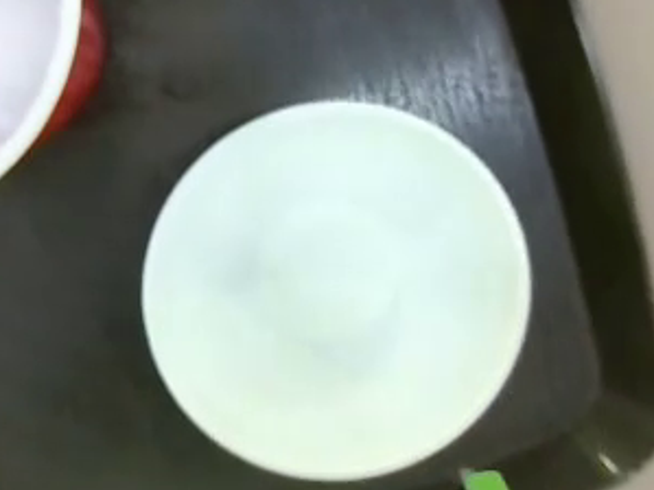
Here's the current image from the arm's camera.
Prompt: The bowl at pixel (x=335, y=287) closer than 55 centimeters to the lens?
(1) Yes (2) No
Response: 1

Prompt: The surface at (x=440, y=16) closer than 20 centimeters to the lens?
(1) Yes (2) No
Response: 2

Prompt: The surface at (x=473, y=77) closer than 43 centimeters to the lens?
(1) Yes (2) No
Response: 1

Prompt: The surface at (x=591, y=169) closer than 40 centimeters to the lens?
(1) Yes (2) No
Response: 1

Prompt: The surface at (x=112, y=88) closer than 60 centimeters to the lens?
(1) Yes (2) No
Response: 1

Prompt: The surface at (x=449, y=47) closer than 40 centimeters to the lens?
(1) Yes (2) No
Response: 1

